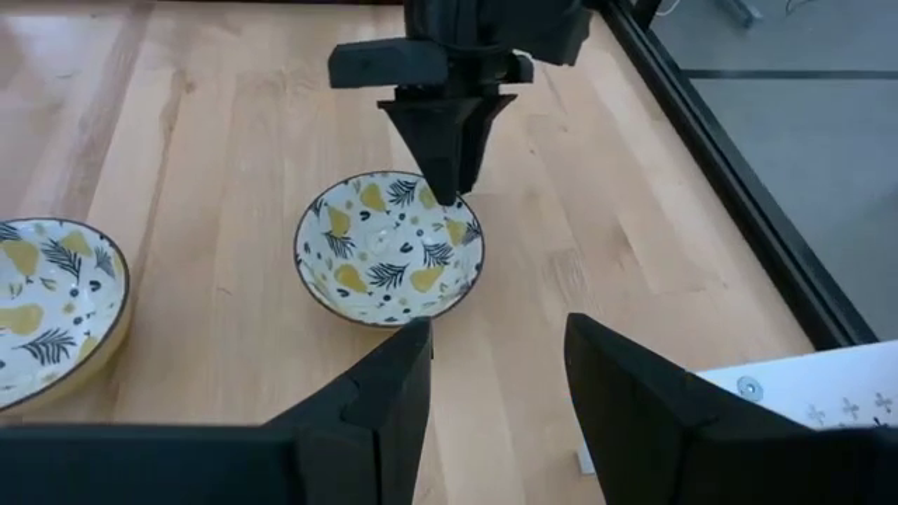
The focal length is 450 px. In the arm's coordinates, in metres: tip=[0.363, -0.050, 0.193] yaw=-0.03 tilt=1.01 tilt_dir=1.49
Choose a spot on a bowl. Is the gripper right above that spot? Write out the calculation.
Bowl: at (387, 246)
Spot straight below the gripper: (439, 487)
Offset right in the picture ≈ -0.043 m
Offset up in the picture ≈ 0.154 m
Picture right, in the arm's axes = (cos(yaw), sin(yaw)) = (cos(-0.03), sin(-0.03)) = (1.000, -0.030)
Picture up, in the arm's axes = (-sin(yaw), cos(yaw)) = (0.030, 1.000)
Move = offset right × picture right + offset up × picture up = -0.043 × (1.000, -0.030) + 0.154 × (0.030, 1.000) = (-0.038, 0.155) m
New position = tip + move = (0.363, -0.050) + (-0.038, 0.155) = (0.325, 0.105) m
Distance to move = √((-0.038)² + 0.155²) = 0.160 m
Lined up (within 0.02 m)? 0.160 ≥ 0.02, so no
